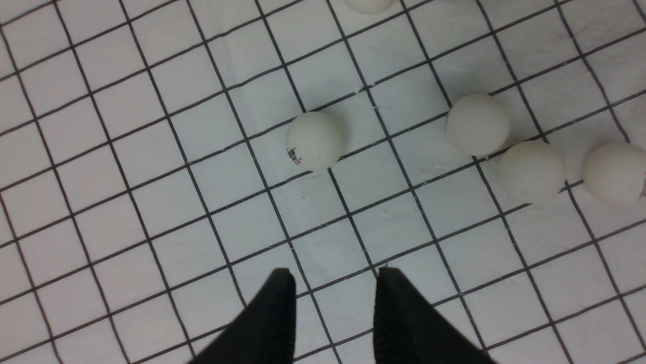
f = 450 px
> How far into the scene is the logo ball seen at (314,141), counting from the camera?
Close to 28.8 cm.
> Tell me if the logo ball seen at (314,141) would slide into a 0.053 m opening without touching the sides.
Yes.
